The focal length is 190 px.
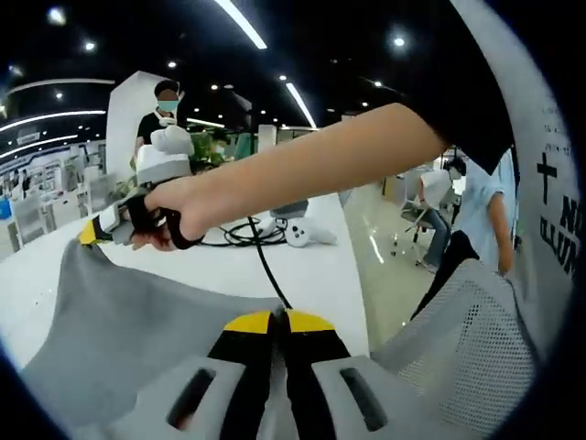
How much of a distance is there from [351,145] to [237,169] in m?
0.098

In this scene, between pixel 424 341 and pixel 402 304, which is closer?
pixel 424 341

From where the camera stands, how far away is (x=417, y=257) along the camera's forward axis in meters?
2.263

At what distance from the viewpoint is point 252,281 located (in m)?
0.348

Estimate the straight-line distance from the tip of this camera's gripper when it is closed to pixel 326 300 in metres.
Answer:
0.213

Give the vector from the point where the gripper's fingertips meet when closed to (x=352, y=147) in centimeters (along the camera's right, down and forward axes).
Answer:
(5.7, -11.3, 1.9)

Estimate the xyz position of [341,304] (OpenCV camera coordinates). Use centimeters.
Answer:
(9.4, 13.6, 29.5)

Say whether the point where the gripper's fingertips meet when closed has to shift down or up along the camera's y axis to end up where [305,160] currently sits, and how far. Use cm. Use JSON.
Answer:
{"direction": "up", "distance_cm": 10.1}

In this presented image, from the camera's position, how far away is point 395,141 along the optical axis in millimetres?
138

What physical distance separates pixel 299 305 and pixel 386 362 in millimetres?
166

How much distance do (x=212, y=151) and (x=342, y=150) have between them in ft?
1.834

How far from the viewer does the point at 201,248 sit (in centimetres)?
45.0

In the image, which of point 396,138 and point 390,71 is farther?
point 390,71

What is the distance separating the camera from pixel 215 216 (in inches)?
6.81

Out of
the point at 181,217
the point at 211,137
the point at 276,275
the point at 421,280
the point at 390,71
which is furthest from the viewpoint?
the point at 390,71

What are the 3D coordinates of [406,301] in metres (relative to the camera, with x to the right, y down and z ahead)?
(1.177, 0.754, 1.508)

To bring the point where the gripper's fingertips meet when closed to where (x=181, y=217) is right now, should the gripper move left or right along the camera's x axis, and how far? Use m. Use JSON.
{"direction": "left", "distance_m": 0.104}

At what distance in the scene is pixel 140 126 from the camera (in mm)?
1040

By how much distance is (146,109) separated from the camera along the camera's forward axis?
7.187 feet

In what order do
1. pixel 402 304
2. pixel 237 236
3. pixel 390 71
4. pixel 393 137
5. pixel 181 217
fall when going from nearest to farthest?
pixel 393 137
pixel 181 217
pixel 237 236
pixel 402 304
pixel 390 71

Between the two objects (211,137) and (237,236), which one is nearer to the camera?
(237,236)

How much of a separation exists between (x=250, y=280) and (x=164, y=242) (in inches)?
7.63

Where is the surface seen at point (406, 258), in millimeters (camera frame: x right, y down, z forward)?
(1636, 470, 2248)

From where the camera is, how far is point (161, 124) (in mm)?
1118

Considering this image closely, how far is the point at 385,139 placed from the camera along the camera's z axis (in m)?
0.139

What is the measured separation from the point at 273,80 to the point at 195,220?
448.5 centimetres

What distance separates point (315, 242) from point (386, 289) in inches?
64.05
